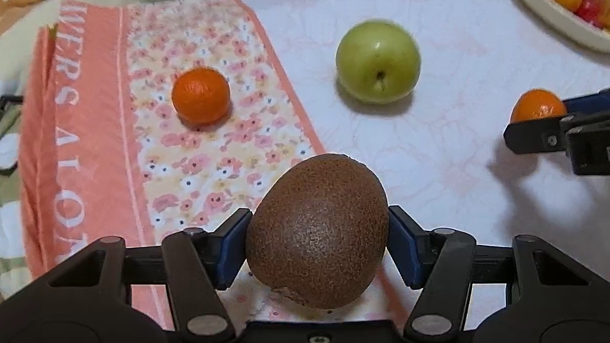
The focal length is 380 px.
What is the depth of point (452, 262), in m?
0.087
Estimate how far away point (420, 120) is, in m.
0.248
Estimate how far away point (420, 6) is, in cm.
32.3
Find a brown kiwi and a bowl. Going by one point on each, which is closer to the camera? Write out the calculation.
Brown kiwi: at (318, 231), depth ~ 12.7 cm
Bowl: at (547, 9), depth ~ 31.1 cm
Comparison: 12.7 < 31.1
Closer: brown kiwi
